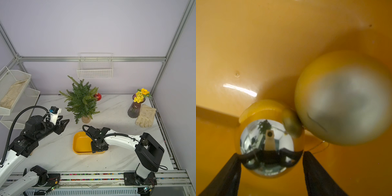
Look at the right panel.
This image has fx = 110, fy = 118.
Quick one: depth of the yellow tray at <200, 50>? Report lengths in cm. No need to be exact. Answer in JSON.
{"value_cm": 9}
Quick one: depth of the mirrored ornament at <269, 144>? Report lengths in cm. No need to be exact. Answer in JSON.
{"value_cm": 7}
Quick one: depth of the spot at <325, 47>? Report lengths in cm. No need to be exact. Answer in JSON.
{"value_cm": 10}
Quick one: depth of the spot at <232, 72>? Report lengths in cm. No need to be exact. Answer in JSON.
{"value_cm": 10}
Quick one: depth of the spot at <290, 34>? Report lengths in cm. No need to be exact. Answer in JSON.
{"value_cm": 9}
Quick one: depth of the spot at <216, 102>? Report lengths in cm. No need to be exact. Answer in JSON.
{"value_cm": 11}
